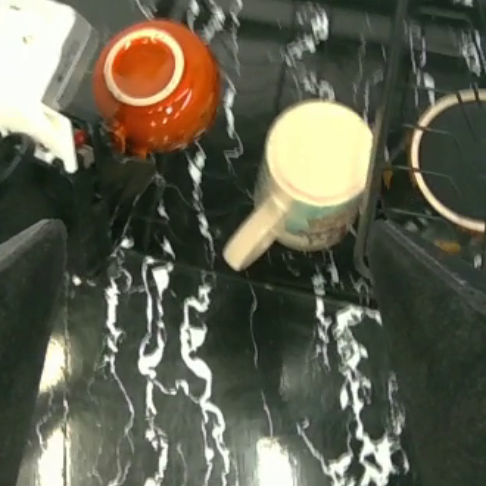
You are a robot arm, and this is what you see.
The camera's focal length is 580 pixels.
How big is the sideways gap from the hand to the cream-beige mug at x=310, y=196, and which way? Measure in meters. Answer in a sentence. With respect to the gripper tips, the lateral displacement of the cream-beige mug at x=310, y=196 is 0.060 m to the right.
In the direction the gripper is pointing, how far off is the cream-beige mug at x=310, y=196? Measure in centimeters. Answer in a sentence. Only counting the approach direction, the cream-beige mug at x=310, y=196 is forward of the fingertip plane by 14.5 cm.
